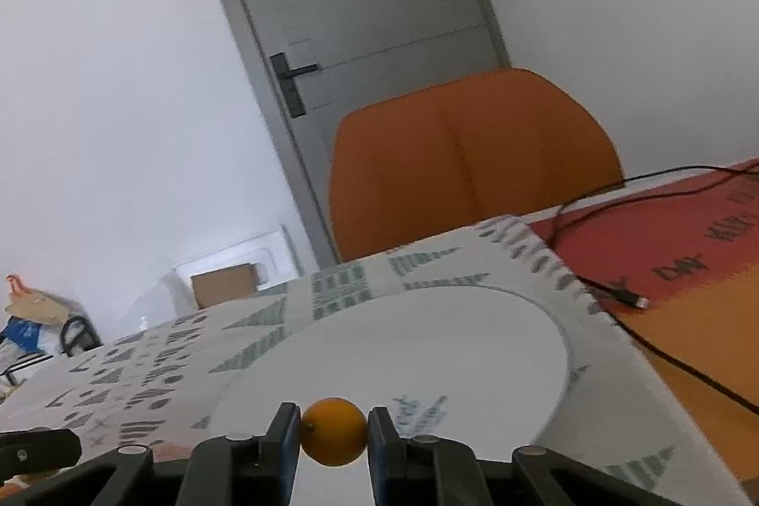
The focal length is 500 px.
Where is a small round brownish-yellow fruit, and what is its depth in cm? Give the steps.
Location: (332, 426)
Opposite edges: (334, 398), (334, 466)
Size in the image = 466 - 398 = 68 px
Actual size ≈ 1.8 cm
Depth = focal length * actual size / size in the image = 500 * 1.8 / 68 = 13.2 cm
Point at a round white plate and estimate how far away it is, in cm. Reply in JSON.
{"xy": [472, 367], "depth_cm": 29.1}
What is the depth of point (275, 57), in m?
1.56
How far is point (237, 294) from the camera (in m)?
1.82
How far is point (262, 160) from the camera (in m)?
1.70
